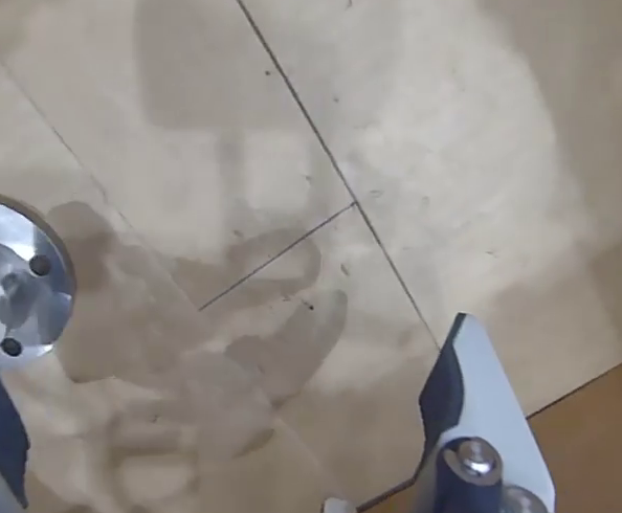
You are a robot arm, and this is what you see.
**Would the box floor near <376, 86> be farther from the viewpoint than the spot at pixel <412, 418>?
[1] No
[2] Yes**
[1] No

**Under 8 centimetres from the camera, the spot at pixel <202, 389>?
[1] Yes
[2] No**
[2] No

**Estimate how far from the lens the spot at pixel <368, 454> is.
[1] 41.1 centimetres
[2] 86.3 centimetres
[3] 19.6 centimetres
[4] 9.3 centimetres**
[3] 19.6 centimetres

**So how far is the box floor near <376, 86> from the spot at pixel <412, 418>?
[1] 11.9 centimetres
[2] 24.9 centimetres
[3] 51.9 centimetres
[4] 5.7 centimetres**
[1] 11.9 centimetres

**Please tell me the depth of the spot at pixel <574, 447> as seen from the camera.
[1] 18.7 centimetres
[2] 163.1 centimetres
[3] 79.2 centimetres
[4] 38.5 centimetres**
[1] 18.7 centimetres

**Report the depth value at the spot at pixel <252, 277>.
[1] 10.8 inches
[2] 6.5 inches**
[2] 6.5 inches

